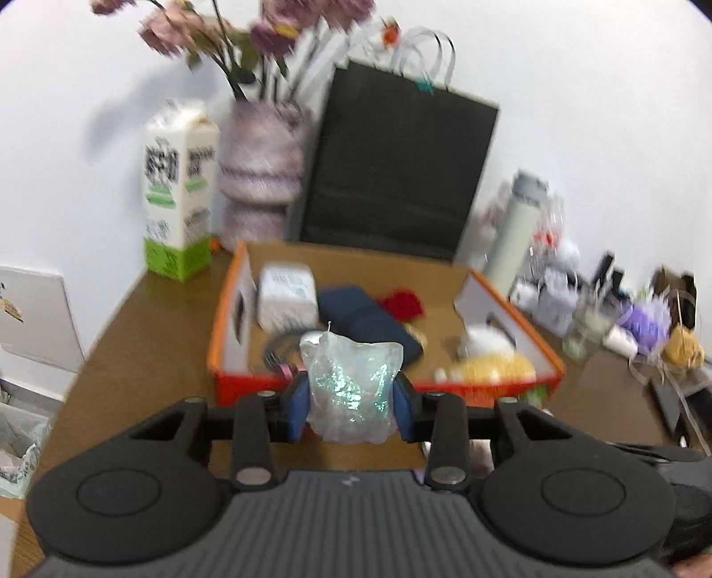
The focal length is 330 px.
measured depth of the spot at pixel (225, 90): 18 inches.
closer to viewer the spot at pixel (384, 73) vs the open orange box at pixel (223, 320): The open orange box at pixel (223, 320).
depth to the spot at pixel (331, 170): 18 inches.
